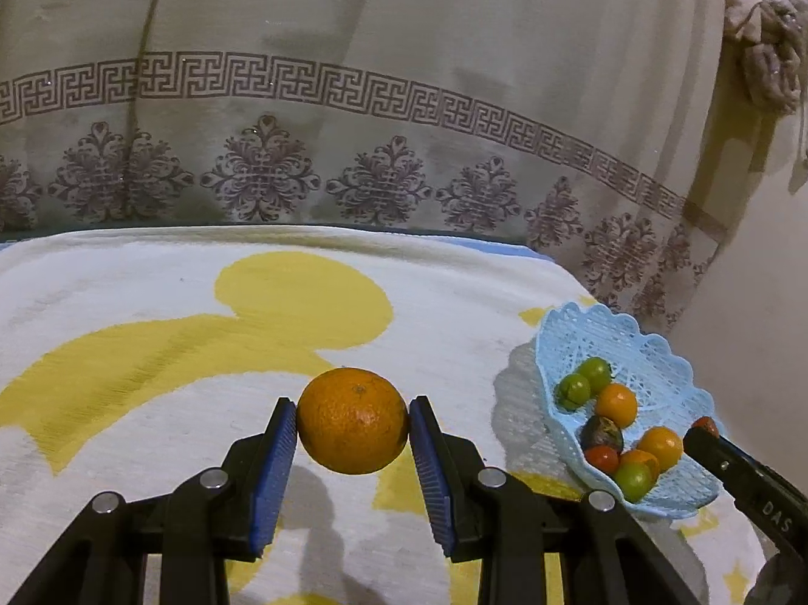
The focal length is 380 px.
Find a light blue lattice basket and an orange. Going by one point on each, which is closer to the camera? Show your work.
Light blue lattice basket: pixel (574, 334), depth ≈ 29.9 cm
Orange: pixel (351, 416), depth ≈ 11.3 cm
Compare the depths: 11.3 < 29.9
Closer to the camera: orange
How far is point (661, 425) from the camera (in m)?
0.247
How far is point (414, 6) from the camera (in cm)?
30.0
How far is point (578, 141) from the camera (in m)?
0.457
